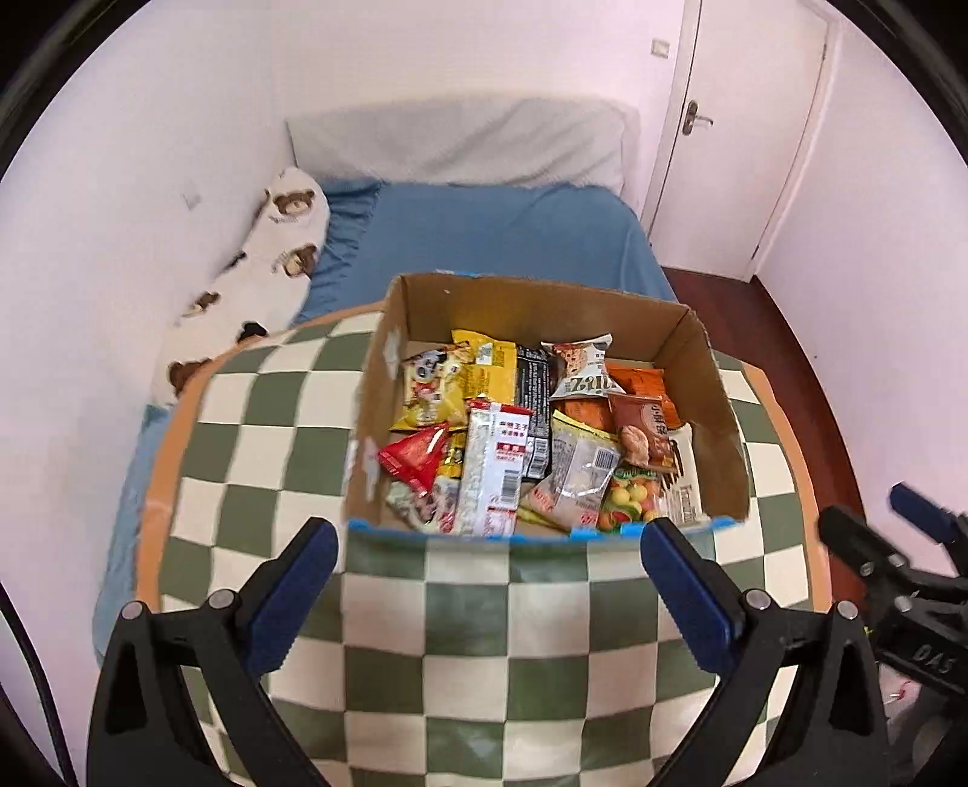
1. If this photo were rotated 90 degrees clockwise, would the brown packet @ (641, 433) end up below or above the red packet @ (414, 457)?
below
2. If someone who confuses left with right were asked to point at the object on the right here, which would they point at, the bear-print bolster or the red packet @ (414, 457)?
the bear-print bolster
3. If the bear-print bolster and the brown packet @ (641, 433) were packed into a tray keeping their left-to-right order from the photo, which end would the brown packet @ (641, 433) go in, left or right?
right
